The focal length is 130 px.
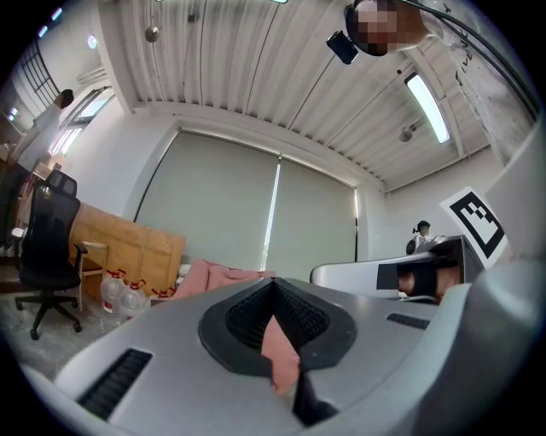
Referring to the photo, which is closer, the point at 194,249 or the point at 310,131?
the point at 194,249

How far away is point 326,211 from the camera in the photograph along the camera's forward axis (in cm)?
201.4

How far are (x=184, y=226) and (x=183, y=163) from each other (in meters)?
0.879

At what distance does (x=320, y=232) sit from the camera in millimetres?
1876

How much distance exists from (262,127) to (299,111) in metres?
0.602

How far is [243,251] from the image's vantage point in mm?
1478

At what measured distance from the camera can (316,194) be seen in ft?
6.672

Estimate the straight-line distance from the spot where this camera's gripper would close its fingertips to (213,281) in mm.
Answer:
848

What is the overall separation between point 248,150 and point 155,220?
161.2 centimetres

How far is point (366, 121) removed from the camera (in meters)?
1.353

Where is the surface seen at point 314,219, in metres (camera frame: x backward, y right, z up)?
(-1.901, 0.652, -0.046)

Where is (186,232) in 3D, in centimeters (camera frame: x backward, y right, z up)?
(-132.5, -98.5, -19.4)

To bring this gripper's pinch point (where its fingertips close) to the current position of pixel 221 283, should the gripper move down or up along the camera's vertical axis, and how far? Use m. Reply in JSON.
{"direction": "down", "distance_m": 0.391}

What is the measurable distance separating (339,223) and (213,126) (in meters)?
2.536

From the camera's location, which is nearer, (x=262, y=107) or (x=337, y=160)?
(x=262, y=107)

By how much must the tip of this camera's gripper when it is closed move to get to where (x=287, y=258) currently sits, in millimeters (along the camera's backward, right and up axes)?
(-1509, 205, -498)

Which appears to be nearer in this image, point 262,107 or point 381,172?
point 262,107

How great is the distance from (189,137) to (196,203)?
1.122m

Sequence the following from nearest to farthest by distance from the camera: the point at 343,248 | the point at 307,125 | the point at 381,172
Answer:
the point at 307,125
the point at 343,248
the point at 381,172

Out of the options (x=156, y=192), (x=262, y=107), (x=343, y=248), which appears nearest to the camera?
(x=156, y=192)

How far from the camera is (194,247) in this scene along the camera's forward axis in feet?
4.328

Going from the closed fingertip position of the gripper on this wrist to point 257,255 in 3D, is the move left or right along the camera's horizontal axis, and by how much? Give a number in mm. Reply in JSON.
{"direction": "left", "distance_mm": 182}

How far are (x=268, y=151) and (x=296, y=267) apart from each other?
179.5 centimetres

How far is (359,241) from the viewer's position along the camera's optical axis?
2.080 metres

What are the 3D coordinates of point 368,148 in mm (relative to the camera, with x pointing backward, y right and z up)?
(-1787, 1691, 1190)

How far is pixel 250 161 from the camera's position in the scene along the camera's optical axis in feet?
5.933

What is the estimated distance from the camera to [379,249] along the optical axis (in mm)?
1953
